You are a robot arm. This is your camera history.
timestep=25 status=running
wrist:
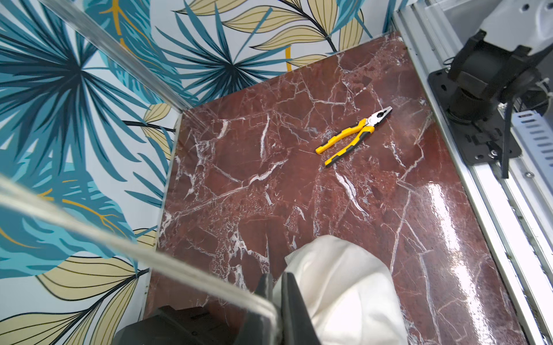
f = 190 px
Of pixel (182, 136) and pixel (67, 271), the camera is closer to pixel (67, 271).
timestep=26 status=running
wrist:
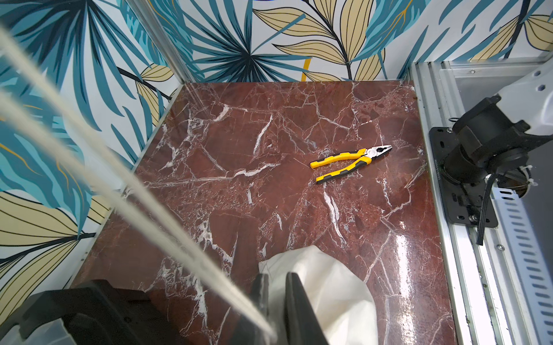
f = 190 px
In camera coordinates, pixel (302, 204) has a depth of 40.7 cm.
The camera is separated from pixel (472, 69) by 48.8 cm.
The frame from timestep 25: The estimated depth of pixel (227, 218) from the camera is 48.4 cm.
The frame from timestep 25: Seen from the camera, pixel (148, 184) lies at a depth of 59.4 cm.
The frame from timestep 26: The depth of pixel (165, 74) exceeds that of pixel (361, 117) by 16.8 cm.
